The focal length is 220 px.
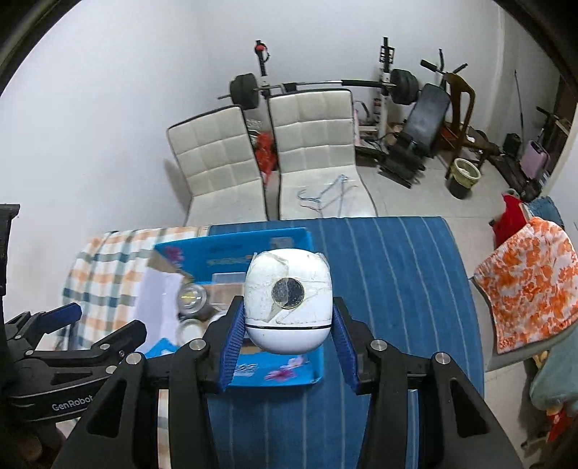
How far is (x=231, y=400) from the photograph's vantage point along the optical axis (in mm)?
324

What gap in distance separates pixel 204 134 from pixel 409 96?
1.49 metres

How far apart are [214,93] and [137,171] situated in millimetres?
1194

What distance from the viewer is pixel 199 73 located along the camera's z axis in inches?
49.03

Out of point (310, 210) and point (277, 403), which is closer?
point (277, 403)

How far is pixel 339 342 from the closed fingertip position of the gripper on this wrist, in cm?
4.4

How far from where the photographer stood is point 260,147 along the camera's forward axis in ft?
5.26

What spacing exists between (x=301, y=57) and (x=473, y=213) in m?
1.89

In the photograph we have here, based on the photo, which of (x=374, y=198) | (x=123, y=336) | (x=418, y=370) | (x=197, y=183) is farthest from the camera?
(x=374, y=198)

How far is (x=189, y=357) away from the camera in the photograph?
0.215ft

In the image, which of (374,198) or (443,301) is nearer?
(443,301)

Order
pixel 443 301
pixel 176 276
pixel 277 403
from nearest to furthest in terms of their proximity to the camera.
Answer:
1. pixel 277 403
2. pixel 443 301
3. pixel 176 276

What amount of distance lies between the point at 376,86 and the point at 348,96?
0.87 meters

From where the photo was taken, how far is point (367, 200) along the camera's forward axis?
91.9 cm

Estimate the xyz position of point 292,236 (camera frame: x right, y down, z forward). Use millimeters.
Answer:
(10, -15, 383)

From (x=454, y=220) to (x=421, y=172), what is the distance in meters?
0.54

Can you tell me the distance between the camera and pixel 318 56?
1352 millimetres

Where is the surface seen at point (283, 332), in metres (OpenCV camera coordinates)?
(-0.002, 0.041, 0.099)

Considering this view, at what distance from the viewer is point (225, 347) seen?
0.248ft

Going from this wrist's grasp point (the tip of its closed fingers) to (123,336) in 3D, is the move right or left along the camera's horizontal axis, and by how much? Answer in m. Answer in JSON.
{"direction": "left", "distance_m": 0.106}

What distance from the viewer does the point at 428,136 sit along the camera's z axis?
127.2cm

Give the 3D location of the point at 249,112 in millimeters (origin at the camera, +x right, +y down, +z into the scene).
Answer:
(-316, -1152, 1663)

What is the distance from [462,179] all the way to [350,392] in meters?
1.70

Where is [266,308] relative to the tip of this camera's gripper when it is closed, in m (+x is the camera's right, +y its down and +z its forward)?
(-0.010, -0.007, -0.028)

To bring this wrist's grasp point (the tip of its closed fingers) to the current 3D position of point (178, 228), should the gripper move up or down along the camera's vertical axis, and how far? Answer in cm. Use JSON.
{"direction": "up", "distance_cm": 8.3}

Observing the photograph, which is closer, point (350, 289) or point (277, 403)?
point (277, 403)

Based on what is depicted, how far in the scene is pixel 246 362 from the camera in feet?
1.11
